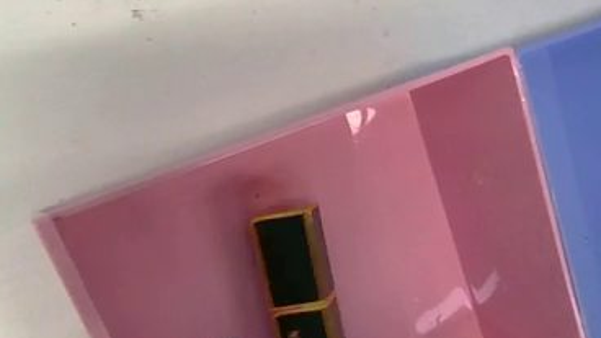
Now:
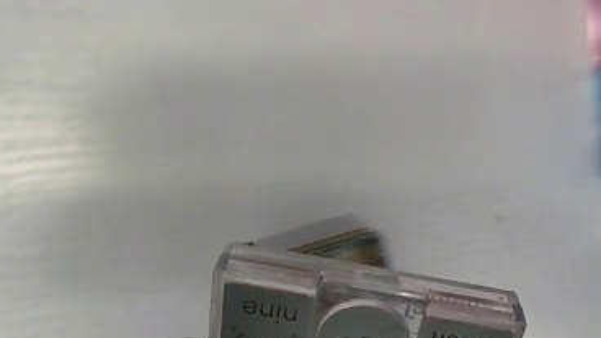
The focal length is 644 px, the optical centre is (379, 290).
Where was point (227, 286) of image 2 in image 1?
moved
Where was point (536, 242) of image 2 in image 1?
out of view
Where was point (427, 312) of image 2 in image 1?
out of view
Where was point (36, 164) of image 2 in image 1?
out of view
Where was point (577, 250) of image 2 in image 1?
out of view
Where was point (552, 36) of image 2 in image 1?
out of view
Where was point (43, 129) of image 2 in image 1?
out of view
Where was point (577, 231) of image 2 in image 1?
out of view
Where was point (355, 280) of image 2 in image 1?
out of view
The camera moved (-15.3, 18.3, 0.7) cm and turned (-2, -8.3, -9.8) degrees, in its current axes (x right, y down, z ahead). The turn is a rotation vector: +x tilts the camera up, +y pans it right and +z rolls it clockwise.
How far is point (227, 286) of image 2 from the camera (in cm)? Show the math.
Same point in image 1: it moved, so can't triangulate
Estimated depth ~ 12.9 cm
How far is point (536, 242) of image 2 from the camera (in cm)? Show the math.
Same point in image 1: out of view, so can't triangulate
Estimated depth ~ 27.6 cm
